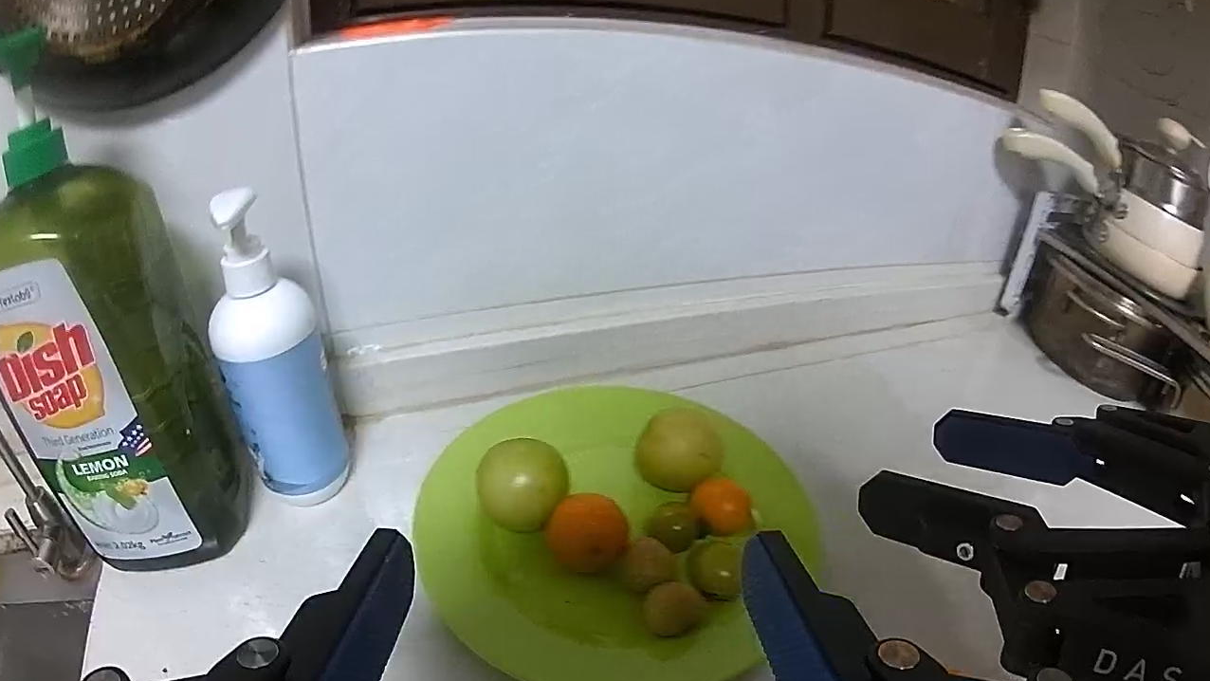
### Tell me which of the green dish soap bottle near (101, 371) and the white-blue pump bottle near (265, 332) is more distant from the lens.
I'd go with the white-blue pump bottle.

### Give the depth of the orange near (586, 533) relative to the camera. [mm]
277 millimetres.

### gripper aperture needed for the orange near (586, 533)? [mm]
Around 40 millimetres across.

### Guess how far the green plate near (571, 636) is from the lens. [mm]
258 millimetres, roughly.

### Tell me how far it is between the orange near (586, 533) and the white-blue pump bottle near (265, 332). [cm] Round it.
approx 19 centimetres

